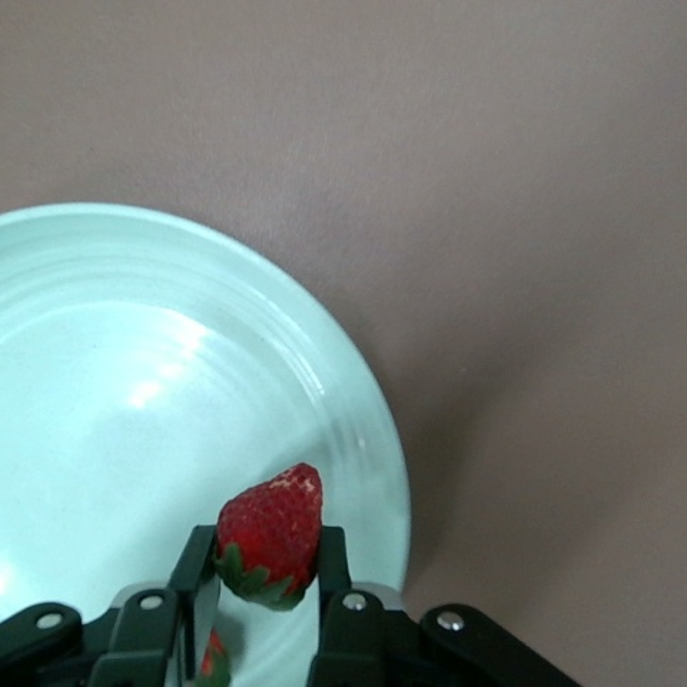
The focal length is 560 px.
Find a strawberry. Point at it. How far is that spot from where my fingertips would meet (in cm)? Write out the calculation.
Where the fingertips would meet: pixel (265, 559), depth ≈ 16.4 cm
Strawberry: pixel (269, 528), depth ≈ 14.0 cm
Forward = object depth - fingertip depth = 14.0 - 16.4 = -2.4 cm
Right of the fingertips ≈ 0.3 cm
Down from the fingertips ≈ -1.7 cm
Straight-line distance = √(forward² + right² + down²) = √((-2.4)² + 0.3² + (-1.7)²) = 3.0 cm
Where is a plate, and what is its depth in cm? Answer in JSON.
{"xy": [72, 375], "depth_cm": 19.3}
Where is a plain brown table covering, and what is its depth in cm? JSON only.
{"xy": [507, 186], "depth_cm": 19.3}
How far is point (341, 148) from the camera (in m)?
0.192
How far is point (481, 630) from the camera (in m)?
0.106
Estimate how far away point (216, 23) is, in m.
0.190
